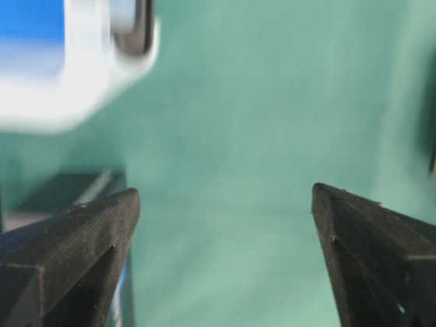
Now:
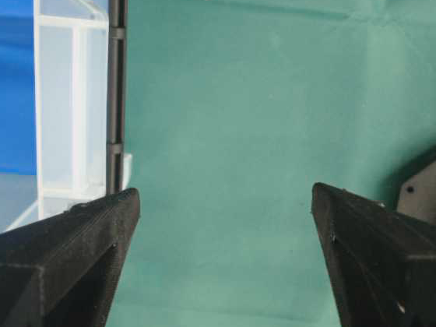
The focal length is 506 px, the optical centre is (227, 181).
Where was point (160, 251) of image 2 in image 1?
[192, 142]
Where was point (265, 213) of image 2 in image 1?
[305, 97]
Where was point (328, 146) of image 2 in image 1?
[375, 17]
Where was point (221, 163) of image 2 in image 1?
[257, 40]
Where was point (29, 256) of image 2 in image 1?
on the gripper
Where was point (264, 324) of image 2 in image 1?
[303, 225]
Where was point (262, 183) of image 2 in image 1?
[302, 62]
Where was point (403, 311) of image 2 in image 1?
on the gripper
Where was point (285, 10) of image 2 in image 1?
out of view
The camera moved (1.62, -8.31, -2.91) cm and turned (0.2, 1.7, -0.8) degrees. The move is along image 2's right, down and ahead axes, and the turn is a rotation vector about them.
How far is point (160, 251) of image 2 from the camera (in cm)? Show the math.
Same point in image 1: (192, 142)
Lens distortion: small
Without the rotation = (192, 142) rotated by (-0.2, -1.7, 0.8) degrees = (177, 143)
Shift in y = 143 - 251 = -108 px
Pixels from centre = 143 - 181 = -38 px
Depth = (focal length * move down - pixels from centre * move ahead) / shift = (506 * (-8.31) - (-38) * (-2.91)) / (-108) = (-4204.86 - 110.58) / (-108) = -4315.44 / (-108) = 40.0 cm
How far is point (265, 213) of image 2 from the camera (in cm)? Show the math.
Same point in image 1: (305, 97)
Lens distortion: small
Without the rotation = (305, 97) rotated by (-0.2, -1.7, 0.8) degrees = (291, 100)
Shift in y = 100 - 213 = -113 px
Pixels from centre = 100 - 181 = -81 px
Depth = (focal length * move down - pixels from centre * move ahead) / shift = (506 * (-8.31) - (-81) * (-2.91)) / (-113) = (-4204.86 - 235.71) / (-113) = -4440.57 / (-113) = 39.3 cm
